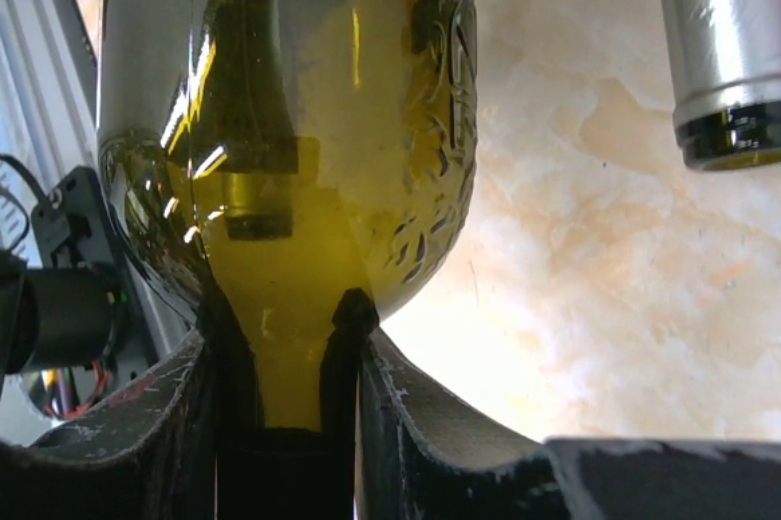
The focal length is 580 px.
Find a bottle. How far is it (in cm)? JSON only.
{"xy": [290, 103], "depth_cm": 9.6}
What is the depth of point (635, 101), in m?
0.223
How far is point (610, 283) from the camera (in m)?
0.225
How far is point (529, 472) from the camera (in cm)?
3.4
